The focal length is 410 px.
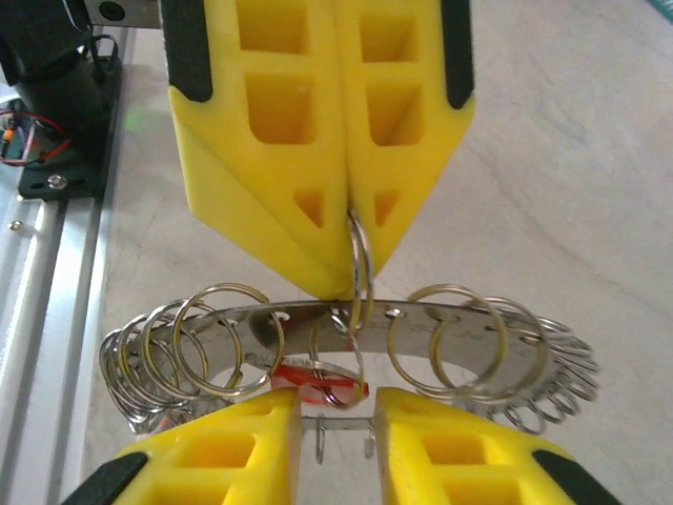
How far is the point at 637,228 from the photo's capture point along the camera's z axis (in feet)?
1.207

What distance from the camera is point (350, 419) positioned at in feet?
0.875

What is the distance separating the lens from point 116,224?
13.73 inches

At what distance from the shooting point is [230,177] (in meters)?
0.060

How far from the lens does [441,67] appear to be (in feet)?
0.227

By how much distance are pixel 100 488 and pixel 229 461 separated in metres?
0.022

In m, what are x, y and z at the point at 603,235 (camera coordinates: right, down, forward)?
(0.241, -0.017, 0.363)

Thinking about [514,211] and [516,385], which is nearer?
[516,385]

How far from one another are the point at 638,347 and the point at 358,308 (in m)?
0.332

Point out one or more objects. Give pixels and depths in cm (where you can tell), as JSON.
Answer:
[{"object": "keyring", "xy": [415, 314]}, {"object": "red key", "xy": [294, 375], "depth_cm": 9.9}]

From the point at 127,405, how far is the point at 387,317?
0.083 metres

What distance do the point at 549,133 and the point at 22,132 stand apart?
20.59 inches

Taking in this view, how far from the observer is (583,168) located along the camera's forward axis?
40.5cm

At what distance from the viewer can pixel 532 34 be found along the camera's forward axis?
532mm

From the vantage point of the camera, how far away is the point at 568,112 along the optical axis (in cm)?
45.1

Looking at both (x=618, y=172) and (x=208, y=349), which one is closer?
(x=208, y=349)

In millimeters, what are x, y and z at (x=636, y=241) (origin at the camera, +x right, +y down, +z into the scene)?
(269, -11, 361)

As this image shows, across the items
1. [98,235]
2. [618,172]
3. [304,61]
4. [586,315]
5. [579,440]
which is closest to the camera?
[304,61]
